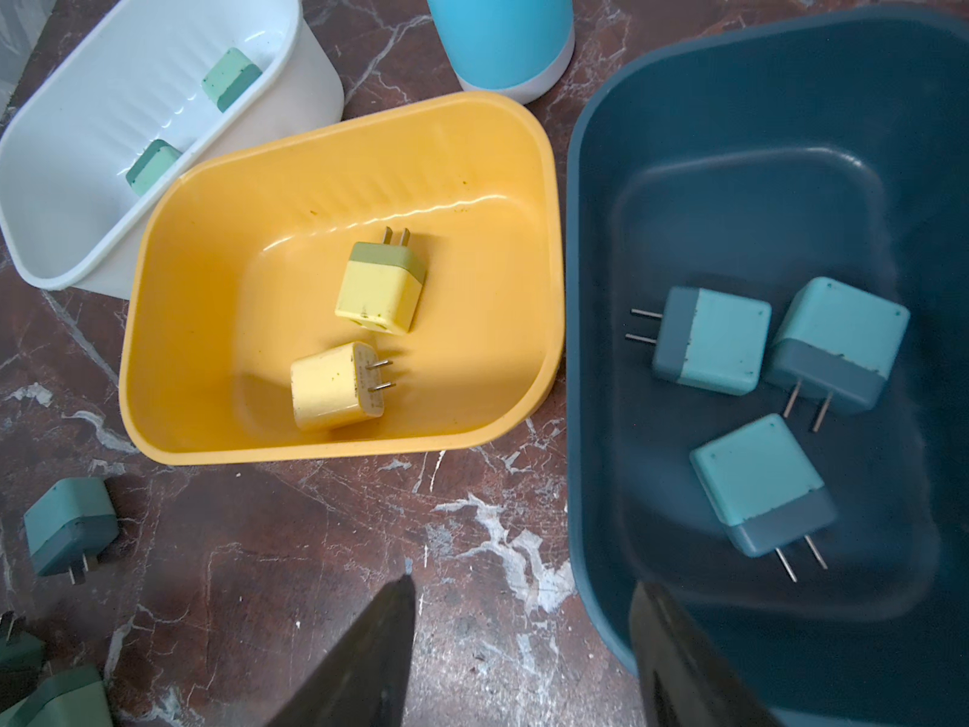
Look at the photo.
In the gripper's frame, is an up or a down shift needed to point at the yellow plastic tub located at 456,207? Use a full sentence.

In the gripper's own frame, the vertical direction toward the yellow plastic tub located at 456,207 is up.

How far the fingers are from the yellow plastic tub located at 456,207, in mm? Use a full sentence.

The yellow plastic tub located at 456,207 is located 227 mm from the end effector's fingertips.

